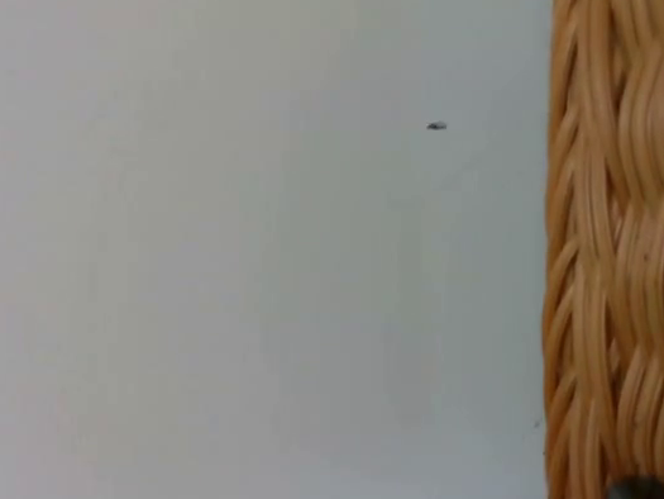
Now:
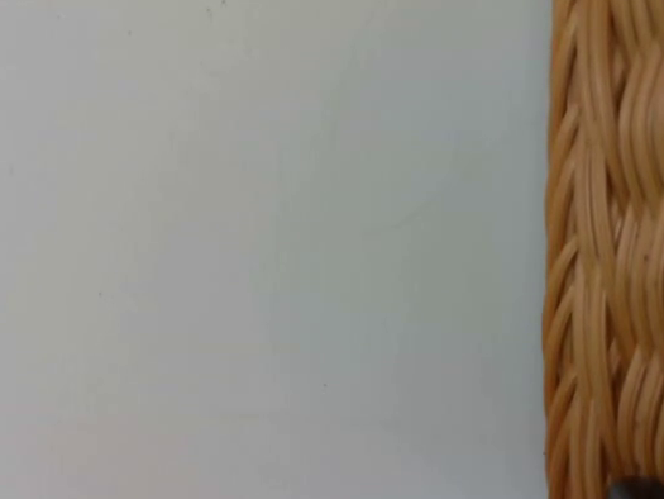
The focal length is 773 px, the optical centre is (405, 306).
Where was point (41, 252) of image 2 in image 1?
out of view
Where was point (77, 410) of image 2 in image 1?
out of view
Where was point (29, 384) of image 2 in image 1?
out of view
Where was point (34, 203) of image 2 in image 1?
out of view
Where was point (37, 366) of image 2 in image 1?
out of view
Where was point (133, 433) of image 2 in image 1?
out of view
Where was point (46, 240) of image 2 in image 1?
out of view
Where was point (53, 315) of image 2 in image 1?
out of view
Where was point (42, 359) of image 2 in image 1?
out of view
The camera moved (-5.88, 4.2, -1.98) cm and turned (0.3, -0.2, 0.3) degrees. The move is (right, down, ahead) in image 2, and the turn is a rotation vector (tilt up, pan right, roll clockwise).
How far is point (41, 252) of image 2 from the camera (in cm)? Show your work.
Same point in image 1: out of view, so can't triangulate
Depth ~ 20.8 cm
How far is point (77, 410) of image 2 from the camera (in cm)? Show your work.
Same point in image 1: out of view, so can't triangulate
Depth ~ 21.3 cm
